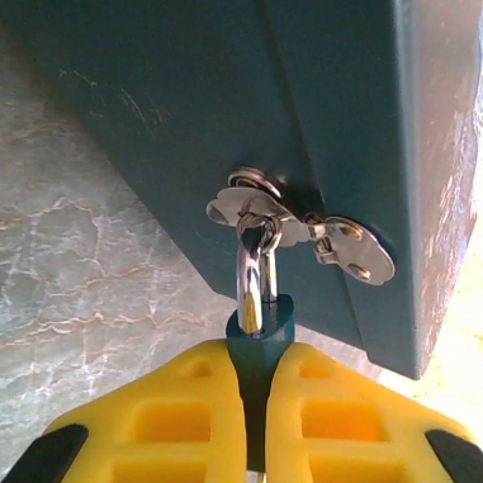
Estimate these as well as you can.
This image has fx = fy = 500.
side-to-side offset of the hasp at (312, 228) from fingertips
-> right: 0.4 inches
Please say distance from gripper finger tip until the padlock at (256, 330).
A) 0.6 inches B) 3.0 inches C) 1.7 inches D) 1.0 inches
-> A
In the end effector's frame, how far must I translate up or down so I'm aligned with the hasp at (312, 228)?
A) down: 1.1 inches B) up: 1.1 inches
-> B
